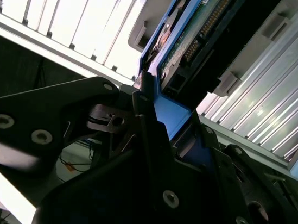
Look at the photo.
the spot at x=4, y=41 depth estimate	113.7 cm
range to the spot at x=246, y=168	11.0 cm
the ribbed metal table at x=57, y=20 range from camera	34.1 cm
Distance (the disk at x=190, y=21, the ribbed metal table at x=57, y=20)	28.2 cm
